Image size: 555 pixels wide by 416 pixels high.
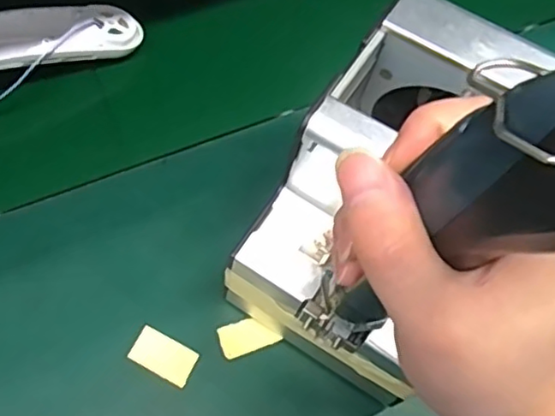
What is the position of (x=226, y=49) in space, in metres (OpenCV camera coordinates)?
(-0.049, -0.143, 0.545)

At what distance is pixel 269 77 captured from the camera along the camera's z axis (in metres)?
0.577

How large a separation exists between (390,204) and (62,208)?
307mm

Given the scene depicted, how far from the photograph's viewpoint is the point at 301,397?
0.389 meters

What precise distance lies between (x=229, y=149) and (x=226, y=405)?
180 mm

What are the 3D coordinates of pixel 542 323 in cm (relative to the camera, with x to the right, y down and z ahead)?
(7.8, 3.4, 19.3)

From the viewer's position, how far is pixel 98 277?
0.405 meters

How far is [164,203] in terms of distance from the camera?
439 millimetres

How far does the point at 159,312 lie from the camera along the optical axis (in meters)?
0.401

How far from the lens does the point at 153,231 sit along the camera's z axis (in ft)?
1.407

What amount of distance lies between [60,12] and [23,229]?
0.177m

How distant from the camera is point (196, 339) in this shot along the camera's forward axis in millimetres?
396

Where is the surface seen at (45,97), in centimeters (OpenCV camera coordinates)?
(-19.3, -9.2, 48.4)

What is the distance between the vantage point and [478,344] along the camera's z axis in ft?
0.617

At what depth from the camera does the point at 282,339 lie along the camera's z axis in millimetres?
402

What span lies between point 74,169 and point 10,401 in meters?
0.231

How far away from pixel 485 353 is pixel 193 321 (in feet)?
0.800
